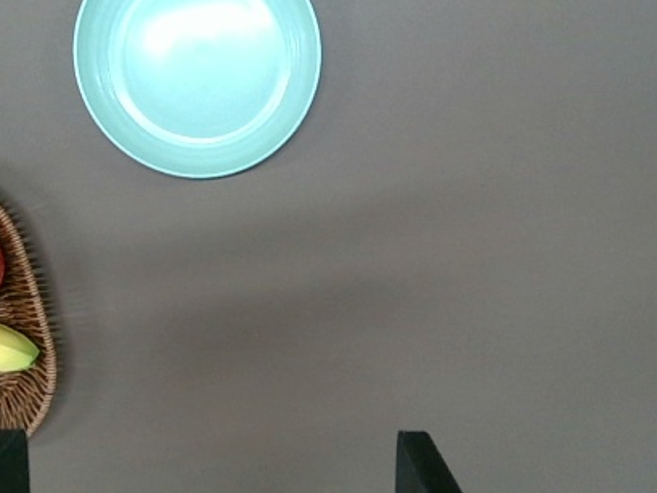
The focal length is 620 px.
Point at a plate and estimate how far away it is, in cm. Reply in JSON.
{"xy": [196, 34], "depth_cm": 51.1}
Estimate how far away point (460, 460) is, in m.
0.586
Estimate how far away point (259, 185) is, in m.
0.539
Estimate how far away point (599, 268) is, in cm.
55.4
